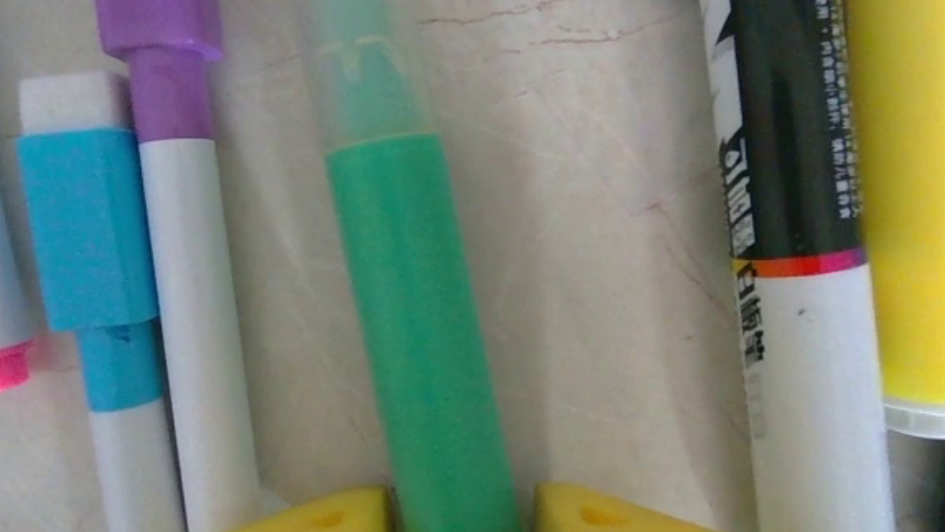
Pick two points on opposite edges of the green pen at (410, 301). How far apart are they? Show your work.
True size ≈ 1.4 cm
Edges: (360, 312), (471, 288)
Size in pixels = sqrt((471 - 360)^2 + (312 - 288)^2) = 114 px
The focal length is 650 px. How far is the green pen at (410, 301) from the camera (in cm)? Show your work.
Depth = focal length * true size / size in pixels = 650 * 1.4 / 114 = 8.0 cm
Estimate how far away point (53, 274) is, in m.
0.08
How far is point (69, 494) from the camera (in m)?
0.09
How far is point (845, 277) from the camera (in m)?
0.08
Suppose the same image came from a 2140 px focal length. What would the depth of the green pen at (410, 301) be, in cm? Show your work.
Depth = focal length * true size / size in pixels = 2140 * 1.4 / 114 = 26.3 cm
